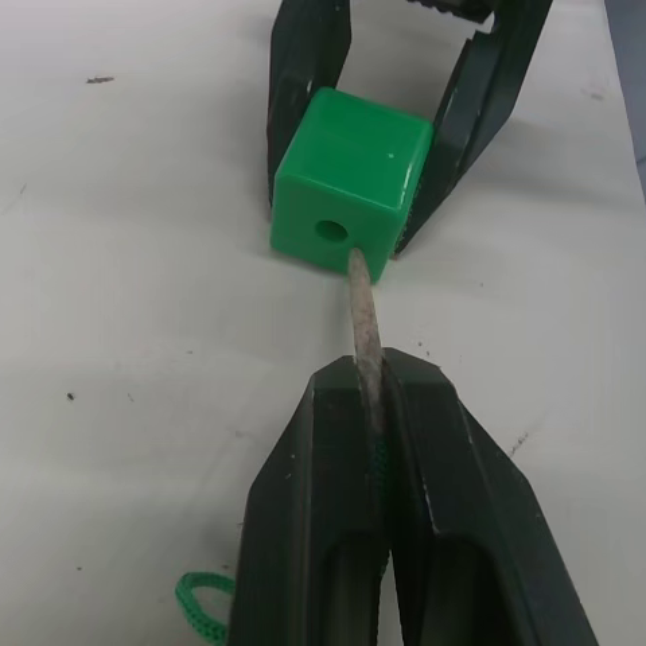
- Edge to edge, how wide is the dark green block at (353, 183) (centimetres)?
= 2.9
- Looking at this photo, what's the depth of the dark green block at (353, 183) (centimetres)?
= 11.3
